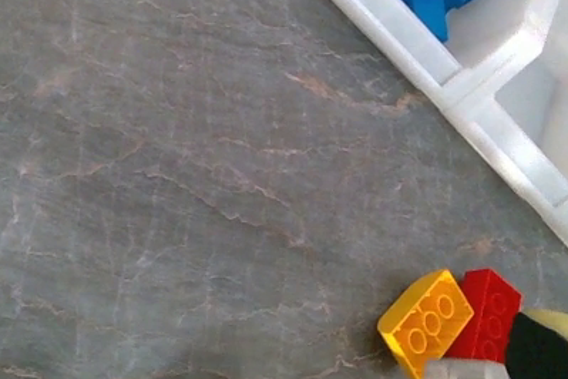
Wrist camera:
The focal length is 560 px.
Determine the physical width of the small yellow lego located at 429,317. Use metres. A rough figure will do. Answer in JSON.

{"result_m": 0.04}

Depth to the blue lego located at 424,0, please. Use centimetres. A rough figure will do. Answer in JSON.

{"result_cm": 38}

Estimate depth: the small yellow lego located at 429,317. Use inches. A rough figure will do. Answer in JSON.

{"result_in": 13}

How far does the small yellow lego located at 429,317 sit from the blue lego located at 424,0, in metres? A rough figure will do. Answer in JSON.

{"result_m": 0.21}

